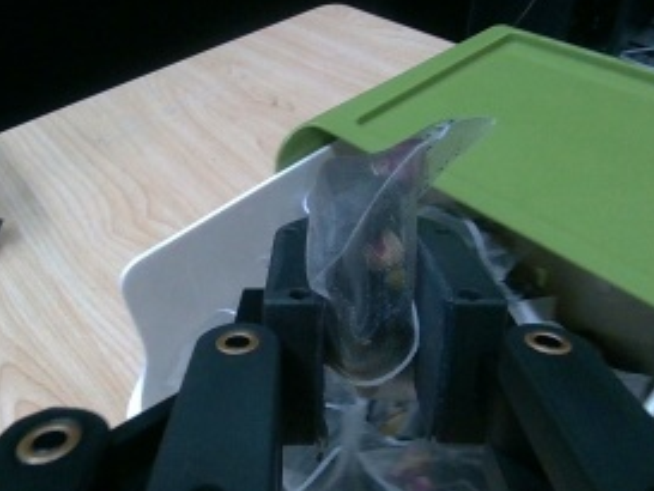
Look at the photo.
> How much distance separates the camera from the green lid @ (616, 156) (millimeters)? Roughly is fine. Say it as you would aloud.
One hundred seventy-nine millimetres
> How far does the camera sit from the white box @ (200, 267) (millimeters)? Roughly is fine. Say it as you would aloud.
One hundred eighty-six millimetres
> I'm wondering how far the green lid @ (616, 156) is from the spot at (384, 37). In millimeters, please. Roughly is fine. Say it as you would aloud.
Four hundred fifteen millimetres
